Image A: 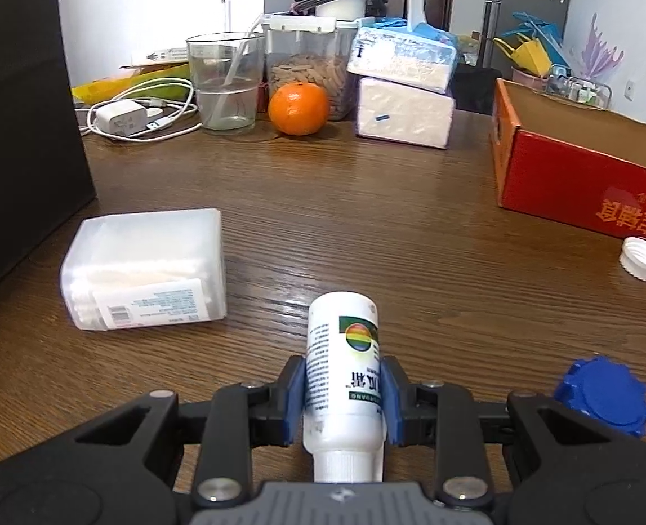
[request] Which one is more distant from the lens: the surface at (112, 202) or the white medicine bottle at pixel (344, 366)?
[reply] surface at (112, 202)
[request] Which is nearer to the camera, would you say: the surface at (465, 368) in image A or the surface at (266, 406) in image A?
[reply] surface at (266, 406) in image A
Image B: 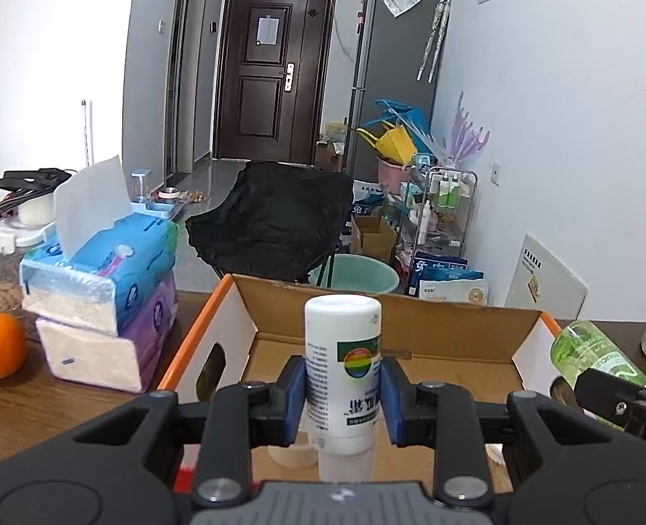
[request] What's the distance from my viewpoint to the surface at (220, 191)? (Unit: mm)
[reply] 3400
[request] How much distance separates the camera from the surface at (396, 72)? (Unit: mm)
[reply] 2621
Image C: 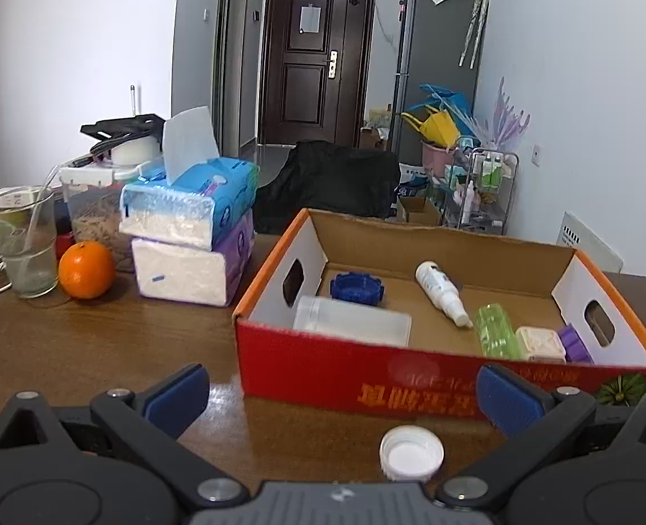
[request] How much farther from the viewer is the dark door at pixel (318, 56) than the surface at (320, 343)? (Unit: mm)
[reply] 3928
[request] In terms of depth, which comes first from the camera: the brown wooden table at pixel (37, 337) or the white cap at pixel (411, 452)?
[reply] white cap
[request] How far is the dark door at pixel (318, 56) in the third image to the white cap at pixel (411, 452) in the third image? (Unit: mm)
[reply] 4595
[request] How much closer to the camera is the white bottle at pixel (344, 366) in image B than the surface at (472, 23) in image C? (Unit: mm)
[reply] 2303
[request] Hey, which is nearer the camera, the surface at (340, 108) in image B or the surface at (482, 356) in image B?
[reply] surface at (482, 356) in image B
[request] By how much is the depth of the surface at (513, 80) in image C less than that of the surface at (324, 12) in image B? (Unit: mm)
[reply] 1964
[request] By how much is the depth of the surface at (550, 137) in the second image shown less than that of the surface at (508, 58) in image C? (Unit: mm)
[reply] 759
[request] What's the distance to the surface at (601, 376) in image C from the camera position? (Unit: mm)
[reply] 242
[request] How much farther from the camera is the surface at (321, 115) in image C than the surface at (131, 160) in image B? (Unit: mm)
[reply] 1929
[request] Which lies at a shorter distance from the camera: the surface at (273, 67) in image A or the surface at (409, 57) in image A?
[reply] surface at (409, 57) in image A
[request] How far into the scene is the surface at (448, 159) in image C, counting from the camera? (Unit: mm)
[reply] 2346
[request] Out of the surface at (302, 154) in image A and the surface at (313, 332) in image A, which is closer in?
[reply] surface at (313, 332) in image A
